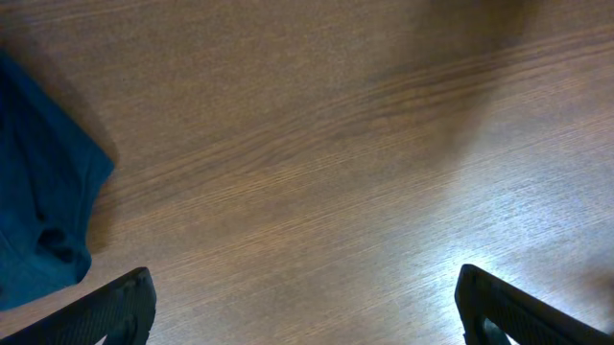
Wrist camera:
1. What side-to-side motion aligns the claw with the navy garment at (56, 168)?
Centering the tool tip on the navy garment calls for a sideways translation of 199 mm to the left.
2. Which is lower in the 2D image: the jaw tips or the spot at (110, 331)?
The spot at (110, 331) is lower in the 2D image.
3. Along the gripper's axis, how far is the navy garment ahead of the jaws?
The gripper's remaining advance to be level with the navy garment is 149 mm.
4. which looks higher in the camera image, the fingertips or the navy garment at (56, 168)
In the camera image, the navy garment at (56, 168) appears higher than the fingertips.
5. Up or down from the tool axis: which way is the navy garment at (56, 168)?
For pointing at the navy garment at (56, 168), the required vertical shift in the tool frame is down.
